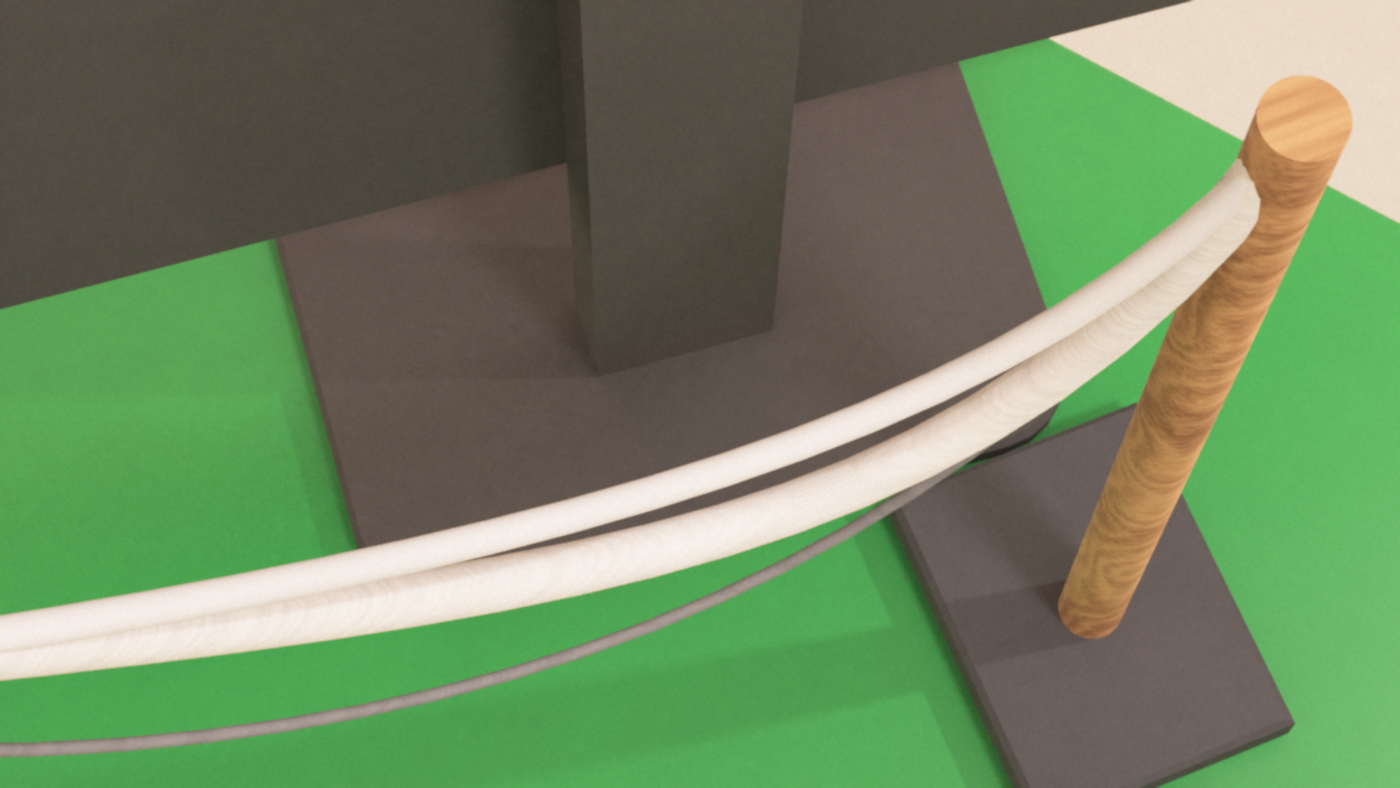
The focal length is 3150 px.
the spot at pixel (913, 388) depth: 67.2 cm.
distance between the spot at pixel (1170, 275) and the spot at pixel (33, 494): 41.3 cm.
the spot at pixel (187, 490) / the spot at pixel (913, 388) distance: 33.8 cm.
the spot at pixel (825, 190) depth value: 97.1 cm.
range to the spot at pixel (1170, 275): 66.2 cm.
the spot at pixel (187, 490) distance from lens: 94.4 cm.
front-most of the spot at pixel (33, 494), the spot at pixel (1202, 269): The spot at pixel (1202, 269).
